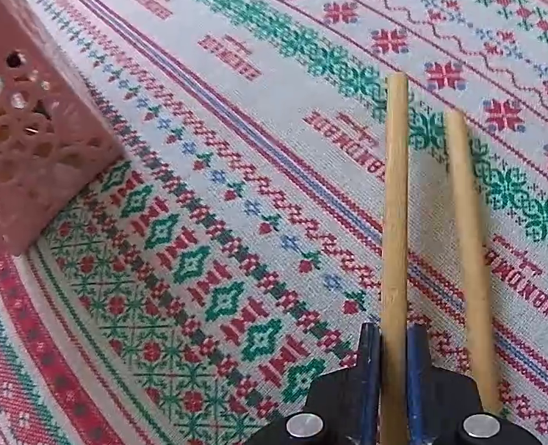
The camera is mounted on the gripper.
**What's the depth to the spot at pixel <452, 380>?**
8.9 centimeters

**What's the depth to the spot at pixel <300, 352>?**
14.1 centimeters

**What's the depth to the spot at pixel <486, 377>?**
11.9 centimeters

